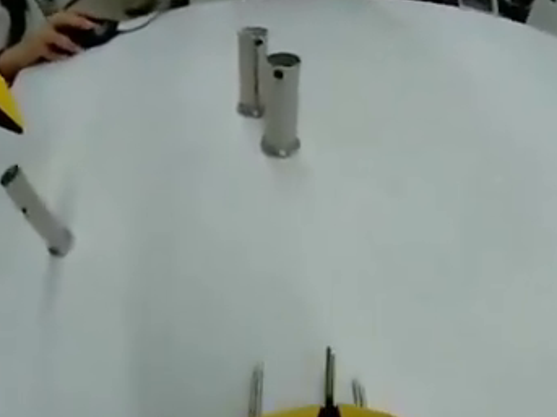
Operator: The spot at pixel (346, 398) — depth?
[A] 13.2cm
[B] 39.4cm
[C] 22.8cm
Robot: A
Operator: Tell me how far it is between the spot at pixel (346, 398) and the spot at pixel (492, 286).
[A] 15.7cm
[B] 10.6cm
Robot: B
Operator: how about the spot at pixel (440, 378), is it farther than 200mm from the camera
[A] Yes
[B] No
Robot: B
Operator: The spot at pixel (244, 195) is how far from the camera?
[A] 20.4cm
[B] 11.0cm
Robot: A
